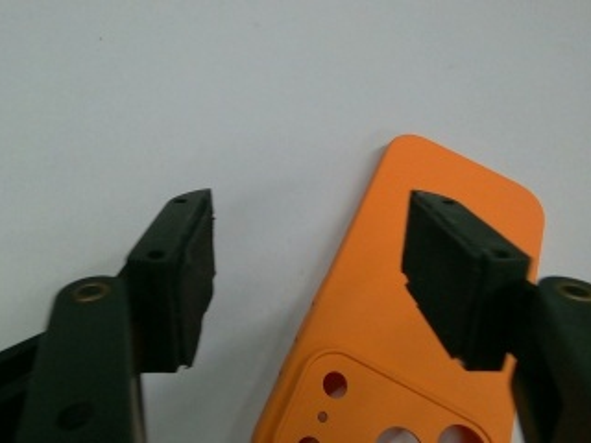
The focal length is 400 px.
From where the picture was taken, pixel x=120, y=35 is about 19.3 cm away.
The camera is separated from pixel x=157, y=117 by 17.5 cm.
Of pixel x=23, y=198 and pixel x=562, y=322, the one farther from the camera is pixel x=23, y=198.
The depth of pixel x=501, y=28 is 26.0 cm.
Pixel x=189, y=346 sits 8.0 cm from the camera.
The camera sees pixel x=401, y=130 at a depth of 20.1 cm.
